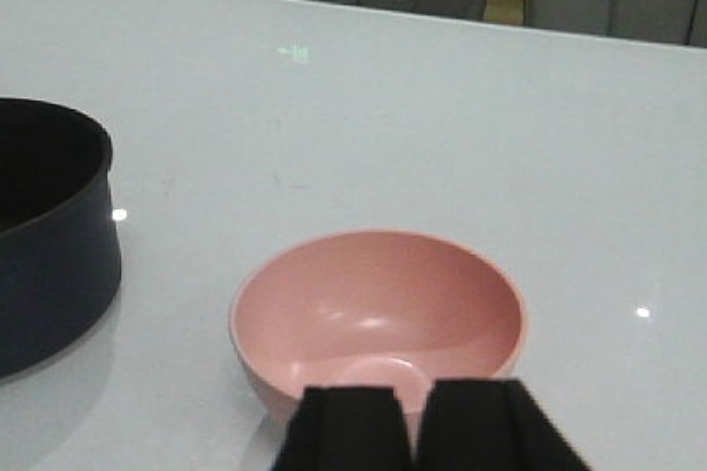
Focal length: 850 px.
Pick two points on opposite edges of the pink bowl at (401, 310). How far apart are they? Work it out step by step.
Physical size: about 13.1 cm
Opposite edges: (230, 321), (524, 337)
Size in the image = sqrt((524 - 230)^2 + (337 - 321)^2) = 294 px
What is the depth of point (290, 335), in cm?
42.1
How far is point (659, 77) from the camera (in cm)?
78.3
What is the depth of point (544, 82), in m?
0.77
